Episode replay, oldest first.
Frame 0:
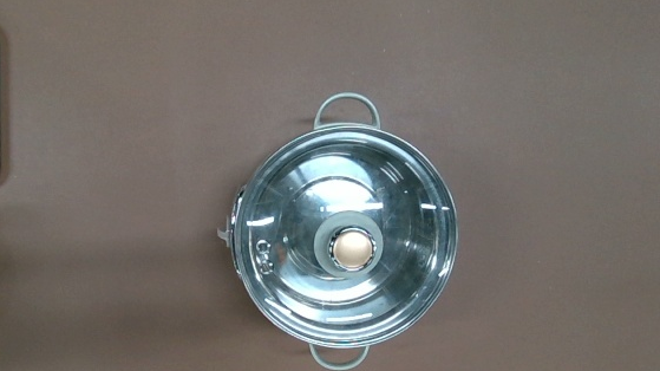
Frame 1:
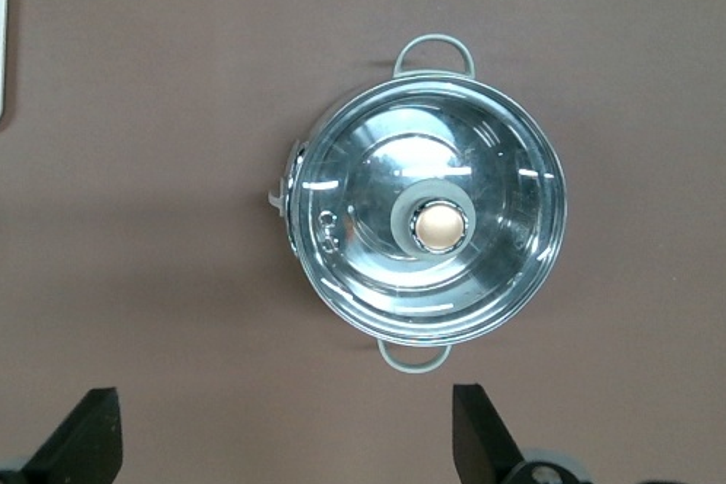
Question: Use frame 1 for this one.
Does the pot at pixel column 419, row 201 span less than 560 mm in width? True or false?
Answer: true

